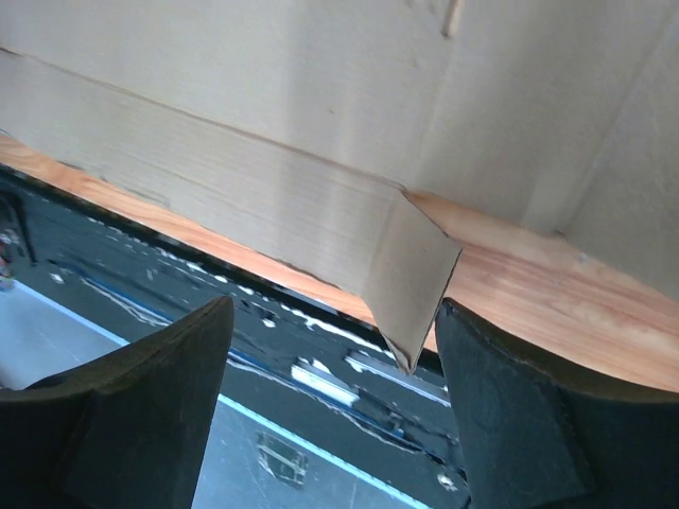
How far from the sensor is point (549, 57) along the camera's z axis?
0.452 ft

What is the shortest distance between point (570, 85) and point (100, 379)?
0.524 feet

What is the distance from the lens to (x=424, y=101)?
0.16 m

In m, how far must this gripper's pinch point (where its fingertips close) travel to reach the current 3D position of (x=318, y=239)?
0.07

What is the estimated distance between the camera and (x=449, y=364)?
132 millimetres

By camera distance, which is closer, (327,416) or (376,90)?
(376,90)

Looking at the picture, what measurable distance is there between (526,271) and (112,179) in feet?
0.84

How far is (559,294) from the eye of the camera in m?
0.17

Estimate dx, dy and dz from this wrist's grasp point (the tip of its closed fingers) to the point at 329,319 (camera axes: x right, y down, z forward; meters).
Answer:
(0.002, 0.020, 0.094)

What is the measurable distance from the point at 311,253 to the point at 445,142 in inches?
3.67

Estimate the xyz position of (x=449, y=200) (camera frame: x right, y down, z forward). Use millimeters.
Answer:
(48, -22, 176)

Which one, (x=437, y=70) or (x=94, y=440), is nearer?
(x=94, y=440)

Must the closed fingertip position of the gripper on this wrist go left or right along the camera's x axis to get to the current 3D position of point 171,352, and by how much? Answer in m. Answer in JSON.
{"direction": "left", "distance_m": 0.032}

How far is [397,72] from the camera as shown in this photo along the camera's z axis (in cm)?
16.1

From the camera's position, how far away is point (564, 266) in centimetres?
16.7

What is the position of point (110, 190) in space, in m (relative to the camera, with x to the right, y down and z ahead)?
(-0.153, -0.042, 0.278)

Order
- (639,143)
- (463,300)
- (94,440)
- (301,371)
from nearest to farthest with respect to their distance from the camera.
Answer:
(94,440) → (639,143) → (463,300) → (301,371)

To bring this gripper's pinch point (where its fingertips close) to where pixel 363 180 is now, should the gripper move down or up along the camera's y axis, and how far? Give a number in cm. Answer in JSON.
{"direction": "up", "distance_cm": 5.2}

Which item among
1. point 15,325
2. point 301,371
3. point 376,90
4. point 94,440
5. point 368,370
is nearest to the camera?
point 94,440

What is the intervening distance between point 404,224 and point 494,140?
0.170ft

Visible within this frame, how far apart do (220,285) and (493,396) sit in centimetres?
21.2

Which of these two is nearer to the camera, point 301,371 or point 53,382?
point 53,382

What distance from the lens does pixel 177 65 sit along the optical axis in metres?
0.21

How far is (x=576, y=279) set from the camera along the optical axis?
0.17 metres

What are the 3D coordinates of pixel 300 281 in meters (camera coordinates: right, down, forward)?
(-0.021, 0.017, 0.237)

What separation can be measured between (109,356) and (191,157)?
0.528 feet

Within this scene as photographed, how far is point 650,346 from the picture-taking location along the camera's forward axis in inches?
6.56
